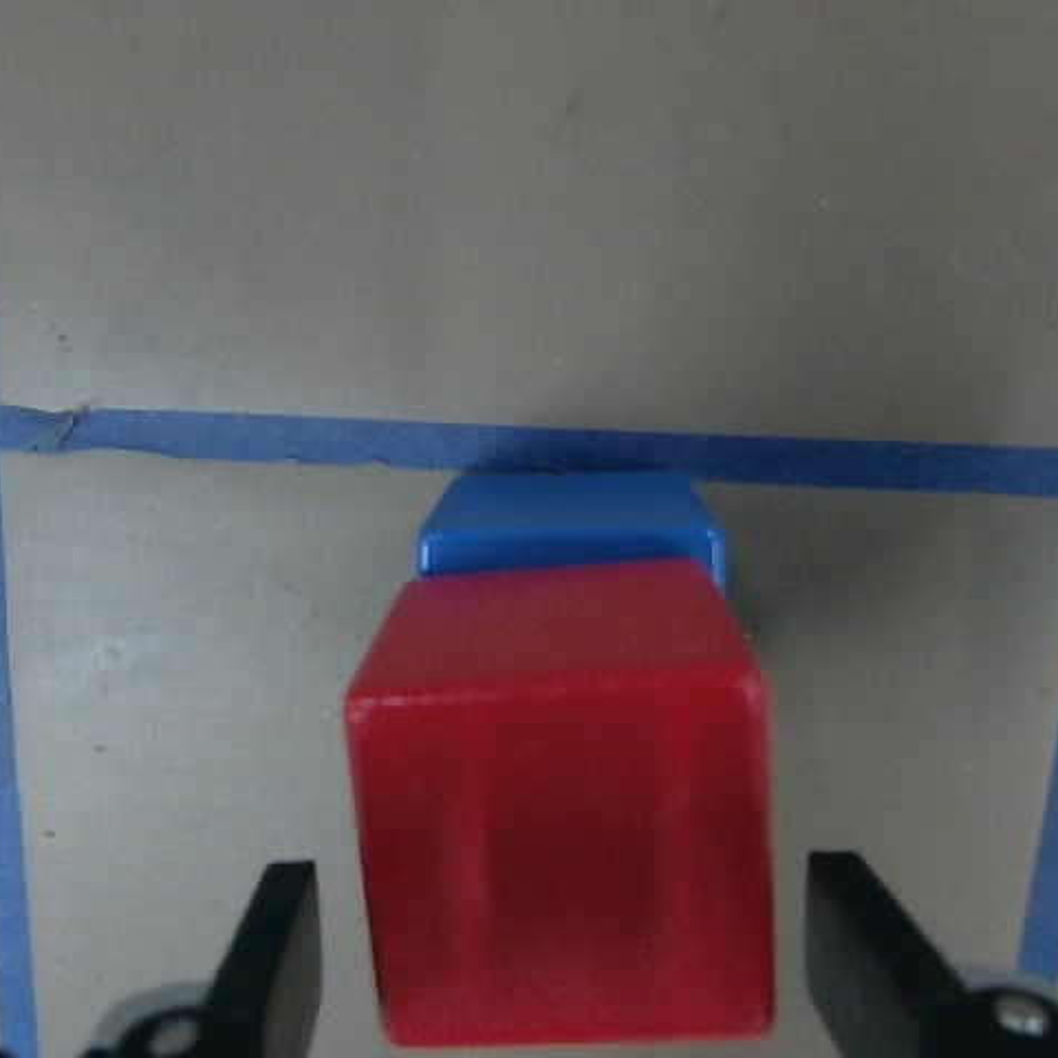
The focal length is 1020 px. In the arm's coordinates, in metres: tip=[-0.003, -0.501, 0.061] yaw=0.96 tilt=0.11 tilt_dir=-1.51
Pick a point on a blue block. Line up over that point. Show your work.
Blue block: at (494, 519)
Spot straight below the gripper: (560, 905)
Offset right in the image ~ -0.011 m
Offset up in the image ~ 0.058 m
Image right, in the arm's axes = (cos(yaw), sin(yaw)) = (cos(0.96), sin(0.96)) = (0.574, 0.819)
Image up, in the arm's axes = (-sin(yaw), cos(yaw)) = (-0.819, 0.574)
Move = offset right * image right + offset up * image up = -0.011 * (0.574, 0.819) + 0.058 * (-0.819, 0.574) = (-0.054, 0.024) m
New position = tip + move = (-0.003, -0.501) + (-0.054, 0.024) = (-0.057, -0.477) m
Length of the move = sqrt((-0.054)**2 + 0.024**2) = 0.059 m
Lined up to begin with (within 0.02 m)? 0.059 >= 0.02, so no
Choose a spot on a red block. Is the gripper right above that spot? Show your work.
Red block: at (558, 726)
Spot straight below the gripper: (560, 905)
Offset right in the image ~ 0.000 m
Offset up in the image ~ 0.042 m
Image right, in the arm's axes = (cos(yaw), sin(yaw)) = (cos(0.96), sin(0.96)) = (0.574, 0.819)
Image up, in the arm's axes = (-sin(yaw), cos(yaw)) = (-0.819, 0.574)
Move = offset right * image right + offset up * image up = 0.000 * (0.574, 0.819) + 0.042 * (-0.819, 0.574) = (-0.034, 0.024) m
New position = tip + move = (-0.003, -0.501) + (-0.034, 0.024) = (-0.037, -0.477) m
Length of the move = sqrt((-0.034)**2 + 0.024**2) = 0.042 m
Lined up (within 0.02 m)? 0.042 >= 0.02, so no
